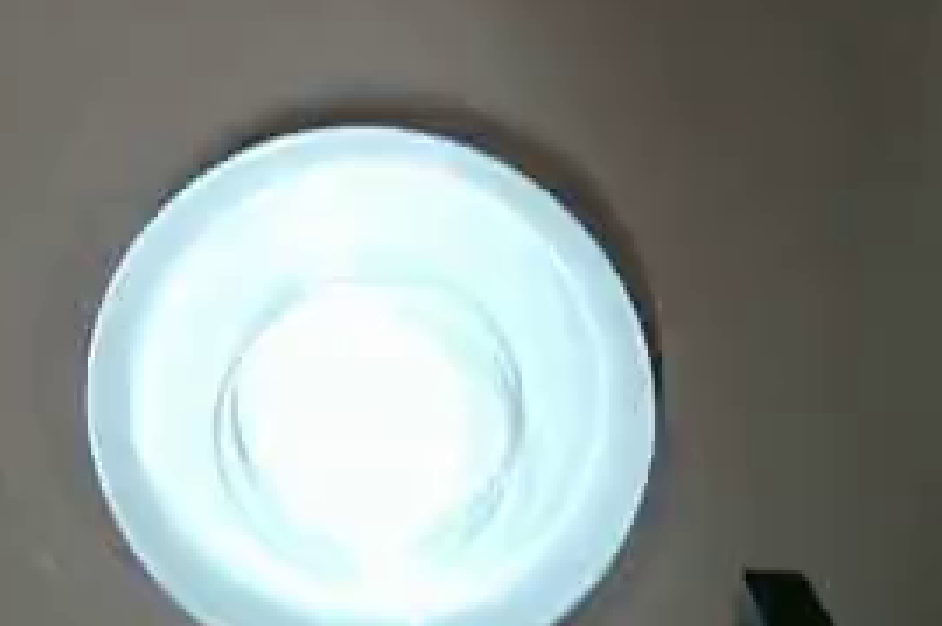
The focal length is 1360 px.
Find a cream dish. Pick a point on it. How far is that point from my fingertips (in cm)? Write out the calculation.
Where the fingertips would meet: pixel (343, 592), depth: about 15.6 cm
Cream dish: pixel (372, 396), depth: about 45.3 cm
Ahead = object depth - fingertip depth = 45.3 - 15.6 = 29.7 cm
Right of the fingertips: about -0.6 cm
Down from the fingertips: about 3.1 cm
Total distance = sqrt(ahead^2 + right^2 + down^2) = sqrt(29.7^2 + (-0.6)^2 + 3.1^2) = 29.9 cm
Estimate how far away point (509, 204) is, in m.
0.43
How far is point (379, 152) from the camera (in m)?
0.43
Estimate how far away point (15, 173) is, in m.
0.46
